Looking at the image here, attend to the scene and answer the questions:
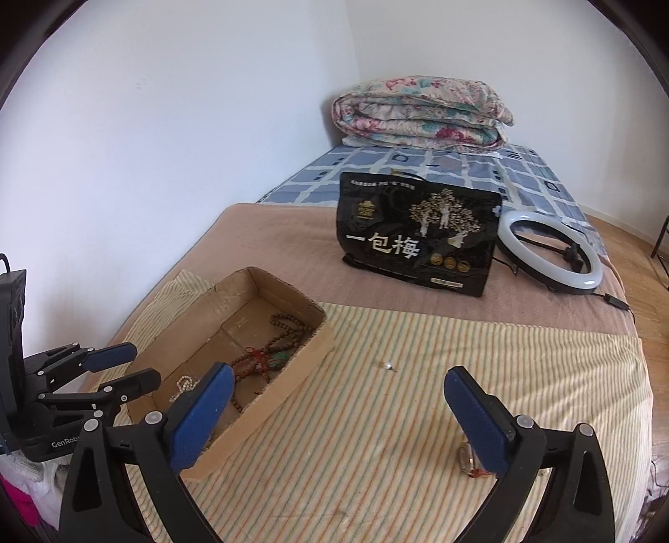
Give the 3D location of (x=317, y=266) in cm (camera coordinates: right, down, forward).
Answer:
(-3.2, -4.2, 44.1)

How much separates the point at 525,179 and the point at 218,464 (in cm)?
107.9

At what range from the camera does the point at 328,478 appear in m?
0.207

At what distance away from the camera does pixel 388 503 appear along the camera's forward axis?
17.9 cm

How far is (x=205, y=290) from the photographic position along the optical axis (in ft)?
1.411

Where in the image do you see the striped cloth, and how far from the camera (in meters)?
(397, 418), 0.243 meters

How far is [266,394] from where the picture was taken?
23.1 centimetres

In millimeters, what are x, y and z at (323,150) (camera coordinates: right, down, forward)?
(-56, -614, 1014)

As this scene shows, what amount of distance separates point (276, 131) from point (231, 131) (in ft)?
0.678

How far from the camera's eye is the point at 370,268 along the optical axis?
1.358 feet

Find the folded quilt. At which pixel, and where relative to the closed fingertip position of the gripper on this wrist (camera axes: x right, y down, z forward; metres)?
(422, 113), offset (0.341, -0.739, 0.673)

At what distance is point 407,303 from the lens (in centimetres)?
35.4

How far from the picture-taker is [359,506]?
0.182 m

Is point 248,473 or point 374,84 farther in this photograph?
point 374,84

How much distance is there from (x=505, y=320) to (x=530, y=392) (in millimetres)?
112

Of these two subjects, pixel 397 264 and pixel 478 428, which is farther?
pixel 397 264

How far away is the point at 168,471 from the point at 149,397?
1.139ft

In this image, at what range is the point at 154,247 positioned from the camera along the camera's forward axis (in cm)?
47.6

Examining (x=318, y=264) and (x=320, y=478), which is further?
(x=318, y=264)
